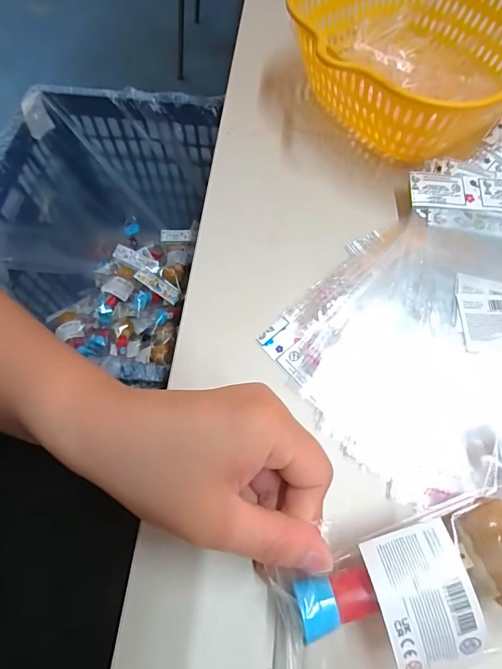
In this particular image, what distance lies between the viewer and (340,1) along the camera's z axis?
1.117 feet

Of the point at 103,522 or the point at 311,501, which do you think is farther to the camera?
the point at 103,522

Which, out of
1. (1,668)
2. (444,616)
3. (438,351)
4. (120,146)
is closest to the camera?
(444,616)

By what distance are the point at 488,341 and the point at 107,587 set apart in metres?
0.38

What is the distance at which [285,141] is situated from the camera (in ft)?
1.14

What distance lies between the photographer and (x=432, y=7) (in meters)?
0.36

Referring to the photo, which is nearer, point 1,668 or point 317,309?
point 317,309

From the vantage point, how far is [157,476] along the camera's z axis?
17.7cm

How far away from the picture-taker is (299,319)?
10.78 inches

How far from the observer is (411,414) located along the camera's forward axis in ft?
0.81

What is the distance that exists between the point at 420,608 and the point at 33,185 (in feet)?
3.16

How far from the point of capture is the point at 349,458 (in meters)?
0.24

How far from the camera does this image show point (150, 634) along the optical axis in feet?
0.70

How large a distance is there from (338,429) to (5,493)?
1.060 feet

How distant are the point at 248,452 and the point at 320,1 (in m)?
0.38

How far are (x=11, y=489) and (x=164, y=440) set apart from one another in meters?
0.29

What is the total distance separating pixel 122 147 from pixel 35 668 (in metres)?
0.95

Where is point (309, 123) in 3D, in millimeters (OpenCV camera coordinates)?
(54, -194, 350)

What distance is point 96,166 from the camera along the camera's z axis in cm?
97.6

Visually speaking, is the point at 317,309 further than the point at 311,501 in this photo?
Yes

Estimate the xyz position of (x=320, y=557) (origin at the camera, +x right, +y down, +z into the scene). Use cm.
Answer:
(3.2, 9.8, 18.6)

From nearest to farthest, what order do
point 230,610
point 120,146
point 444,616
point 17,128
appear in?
1. point 444,616
2. point 230,610
3. point 17,128
4. point 120,146

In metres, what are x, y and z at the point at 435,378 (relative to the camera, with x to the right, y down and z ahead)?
(0.119, 0.027, 0.253)
